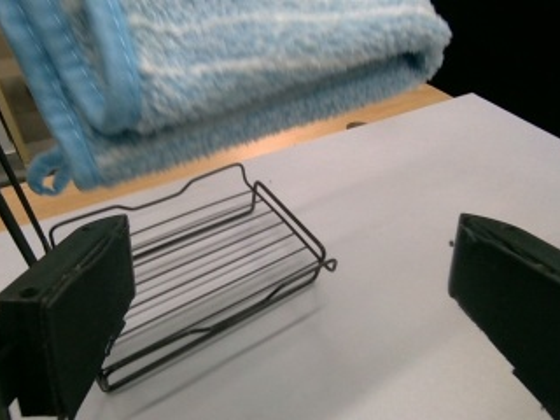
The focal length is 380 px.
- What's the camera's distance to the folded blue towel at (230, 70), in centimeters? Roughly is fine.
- It's 13 cm away.
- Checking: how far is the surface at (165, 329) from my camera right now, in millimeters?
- It's 305 mm away.
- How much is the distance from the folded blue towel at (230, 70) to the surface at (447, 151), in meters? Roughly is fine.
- Roughly 0.50 m.
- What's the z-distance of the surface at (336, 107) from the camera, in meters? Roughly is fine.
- Roughly 0.16 m from the viewpoint.
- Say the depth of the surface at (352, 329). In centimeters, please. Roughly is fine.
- Its depth is about 33 cm.
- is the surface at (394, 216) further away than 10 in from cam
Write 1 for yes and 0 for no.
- 1
